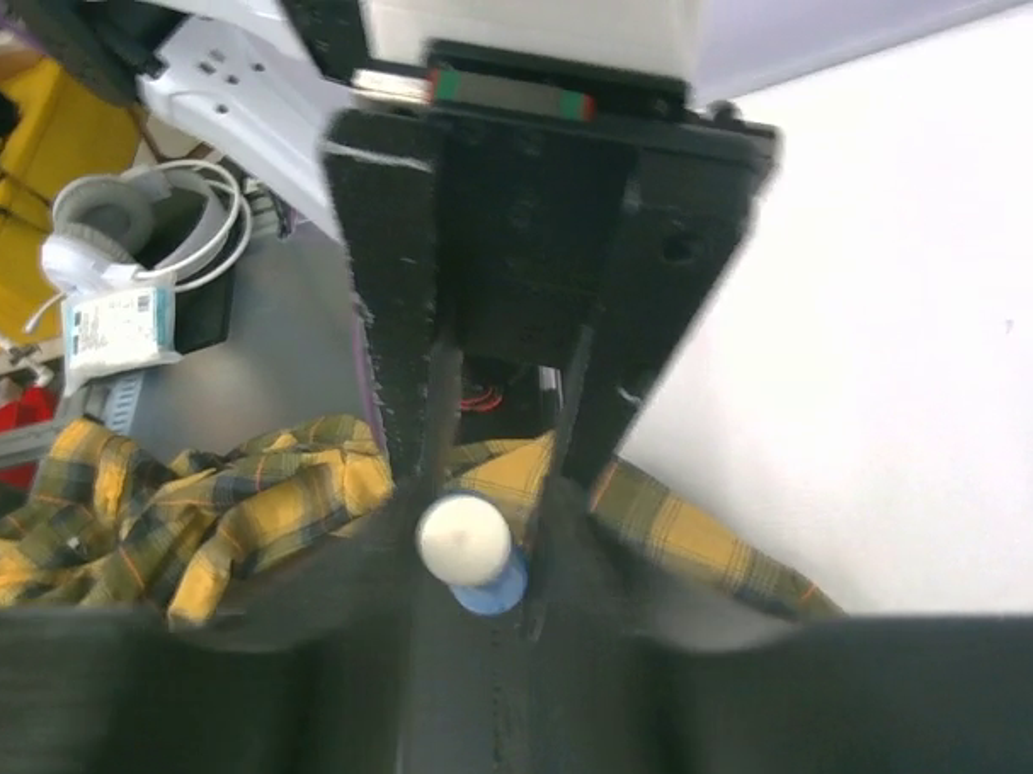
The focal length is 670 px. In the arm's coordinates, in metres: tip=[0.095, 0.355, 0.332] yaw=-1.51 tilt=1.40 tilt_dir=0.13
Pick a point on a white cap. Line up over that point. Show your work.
White cap: pixel (463, 536)
Spot straight below the gripper: (666, 679)
Offset right in the picture ≈ 0.010 m, after correcting for the viewing angle (in raw pixels, the point is left of the landing spot)
Offset up in the picture ≈ -0.022 m, after correcting for the viewing angle (in raw pixels, the point is above the landing spot)
Picture right, in the arm's axes = (cos(yaw), sin(yaw)) = (cos(-1.51), sin(-1.51)) = (0.061, -0.998)
Picture up, in the arm's axes = (-sin(yaw), cos(yaw)) = (0.998, 0.061)
Move = offset right * picture right + offset up * picture up = 0.010 * (0.061, -0.998) + (-0.022) * (0.998, 0.061) = (-0.021, -0.011) m
Goal = tip + move = (0.095, 0.355) + (-0.021, -0.011) = (0.074, 0.344) m
Distance to move = sqrt((-0.021)^2 + (-0.011)^2) = 0.024 m
Lined up before the move (within 0.02 m)? 0.024 >= 0.02, so no
